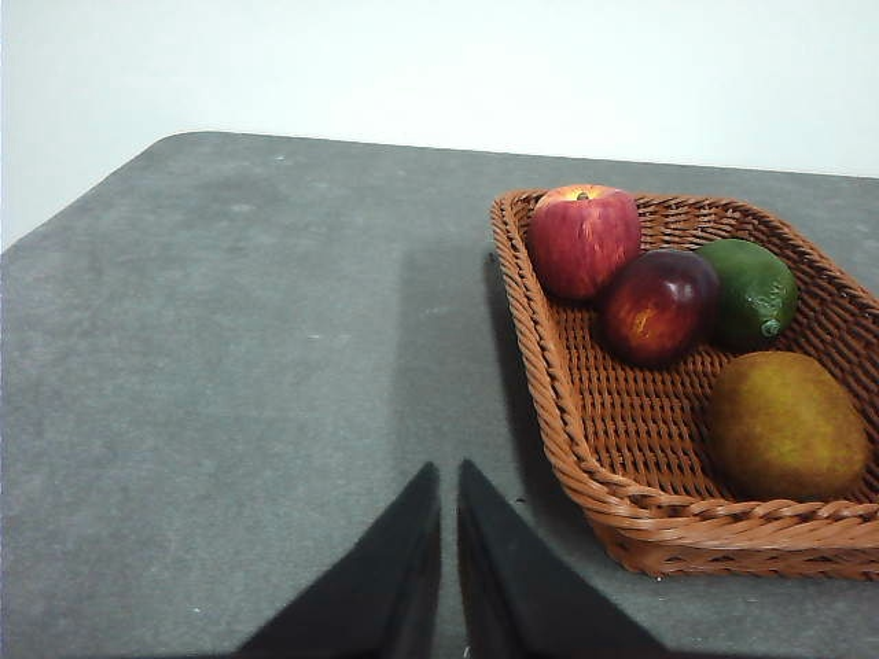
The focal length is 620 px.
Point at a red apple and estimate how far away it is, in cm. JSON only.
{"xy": [584, 240], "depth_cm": 36.5}
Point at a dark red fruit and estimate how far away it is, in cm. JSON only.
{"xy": [658, 306], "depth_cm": 32.1}
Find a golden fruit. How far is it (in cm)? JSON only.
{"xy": [786, 427], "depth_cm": 24.9}
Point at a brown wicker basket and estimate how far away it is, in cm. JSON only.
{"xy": [604, 481], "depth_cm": 20.2}
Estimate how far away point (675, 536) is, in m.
0.19
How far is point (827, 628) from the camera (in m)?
0.23
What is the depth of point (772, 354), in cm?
27.8
